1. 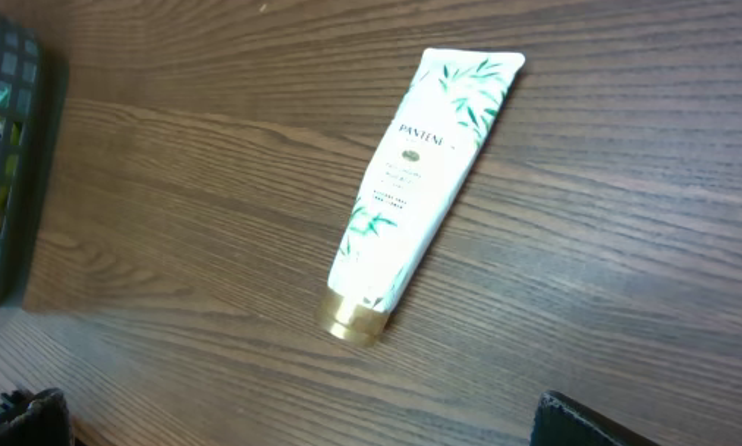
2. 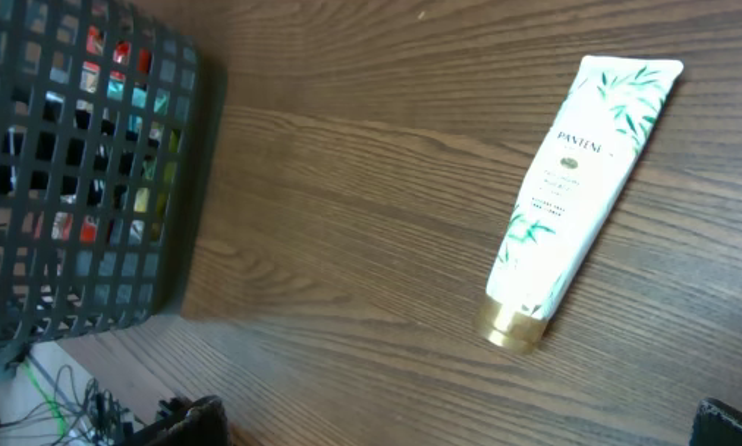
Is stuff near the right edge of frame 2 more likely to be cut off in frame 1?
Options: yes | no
no
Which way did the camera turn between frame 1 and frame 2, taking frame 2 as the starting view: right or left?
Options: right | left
right
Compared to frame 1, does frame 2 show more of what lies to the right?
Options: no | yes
no
